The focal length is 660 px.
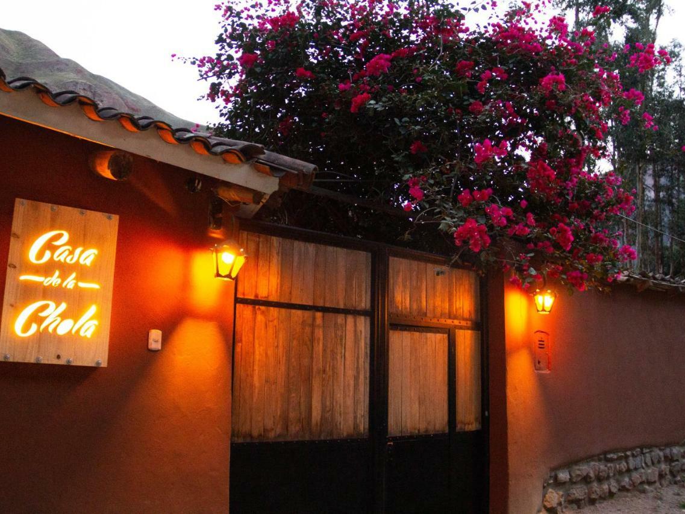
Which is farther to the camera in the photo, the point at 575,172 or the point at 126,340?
the point at 575,172

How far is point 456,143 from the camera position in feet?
21.2

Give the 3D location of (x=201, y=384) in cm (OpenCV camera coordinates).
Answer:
(-93, 85, 436)

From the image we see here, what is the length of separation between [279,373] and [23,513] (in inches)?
86.9

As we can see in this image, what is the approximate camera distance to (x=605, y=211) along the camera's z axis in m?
7.10

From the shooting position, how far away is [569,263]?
6.58 m

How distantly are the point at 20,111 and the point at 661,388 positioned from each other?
8865 mm

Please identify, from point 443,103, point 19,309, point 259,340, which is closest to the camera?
point 19,309

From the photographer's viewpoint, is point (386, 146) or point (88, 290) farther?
point (386, 146)

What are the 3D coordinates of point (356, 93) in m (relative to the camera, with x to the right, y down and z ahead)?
(0.13, -1.58, 6.40)

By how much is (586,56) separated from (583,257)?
7.00 feet

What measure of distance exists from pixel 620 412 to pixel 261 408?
17.7 feet

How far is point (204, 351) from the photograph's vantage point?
4410mm

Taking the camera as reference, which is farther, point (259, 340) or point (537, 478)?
point (537, 478)

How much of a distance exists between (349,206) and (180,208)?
3407 mm

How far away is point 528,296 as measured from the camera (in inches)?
292

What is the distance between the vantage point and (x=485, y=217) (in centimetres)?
607

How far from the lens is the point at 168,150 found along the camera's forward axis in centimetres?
396

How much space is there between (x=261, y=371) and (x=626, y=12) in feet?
43.1

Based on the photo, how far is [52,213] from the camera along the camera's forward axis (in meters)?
3.81

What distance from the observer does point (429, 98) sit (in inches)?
243

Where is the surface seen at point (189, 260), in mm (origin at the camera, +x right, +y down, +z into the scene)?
(-1032, 24, 4435)

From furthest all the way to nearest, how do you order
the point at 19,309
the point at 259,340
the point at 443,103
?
the point at 443,103 > the point at 259,340 > the point at 19,309
